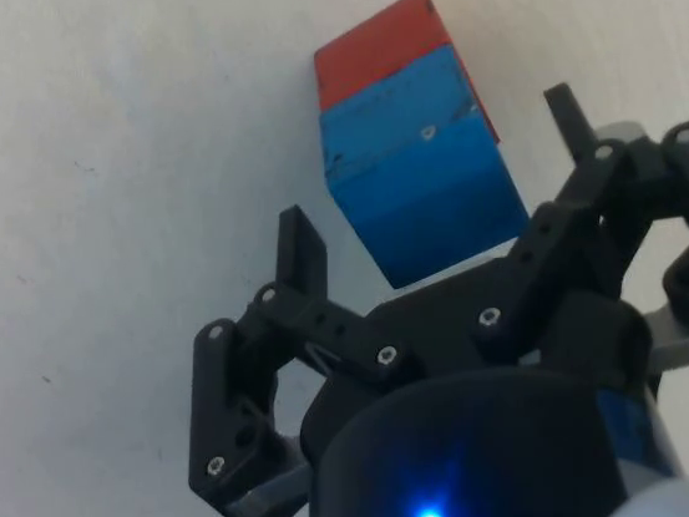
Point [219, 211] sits 34.7 centimeters from the camera.
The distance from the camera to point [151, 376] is 41.0 centimeters.
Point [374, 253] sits 24.2 centimeters from the camera.
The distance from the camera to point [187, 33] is 29.6 centimeters.
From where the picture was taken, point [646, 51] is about 31.7 centimeters away.
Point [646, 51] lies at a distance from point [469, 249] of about 13.9 centimeters.
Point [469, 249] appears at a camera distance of 24.3 centimeters.
